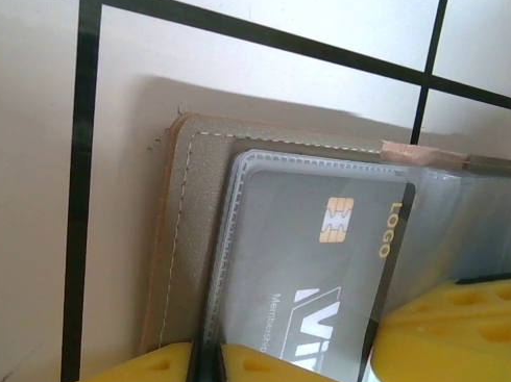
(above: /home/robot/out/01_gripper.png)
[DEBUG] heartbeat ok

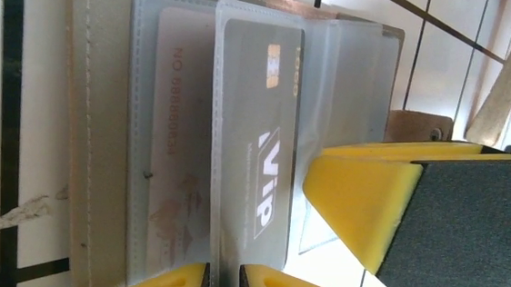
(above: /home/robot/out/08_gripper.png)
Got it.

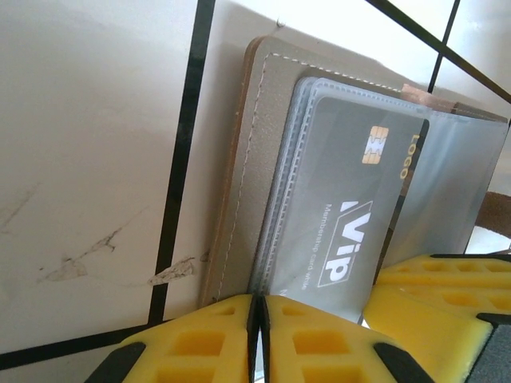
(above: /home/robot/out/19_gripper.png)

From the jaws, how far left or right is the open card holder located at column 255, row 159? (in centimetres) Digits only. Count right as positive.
-0.1
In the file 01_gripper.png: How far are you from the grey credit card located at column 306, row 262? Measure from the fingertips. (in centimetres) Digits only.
3.3
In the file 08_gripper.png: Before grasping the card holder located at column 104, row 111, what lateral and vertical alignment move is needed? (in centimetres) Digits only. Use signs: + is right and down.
-2.8, -4.3
